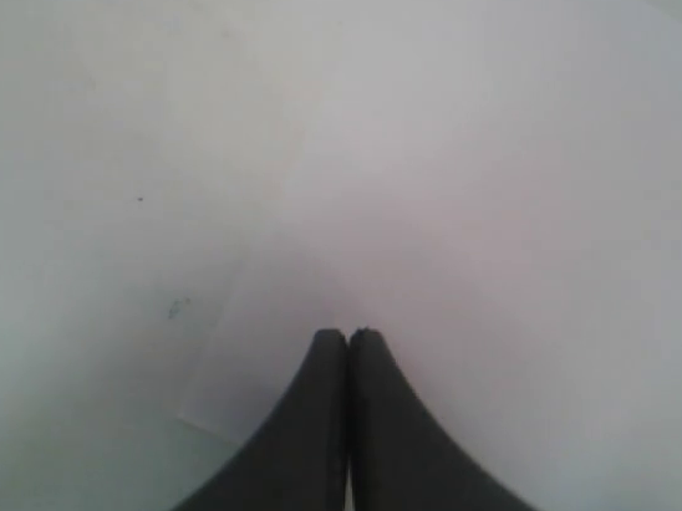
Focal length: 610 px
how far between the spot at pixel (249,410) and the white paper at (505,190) 9.5 centimeters
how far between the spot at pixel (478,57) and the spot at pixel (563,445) 11.5 centimeters
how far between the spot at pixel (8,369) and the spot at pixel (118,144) 5.2 centimeters
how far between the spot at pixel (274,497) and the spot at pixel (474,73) 15.2 centimeters
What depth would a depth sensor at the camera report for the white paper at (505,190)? 17.4 centimeters
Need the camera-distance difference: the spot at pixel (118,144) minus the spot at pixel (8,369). 2.4 centimeters
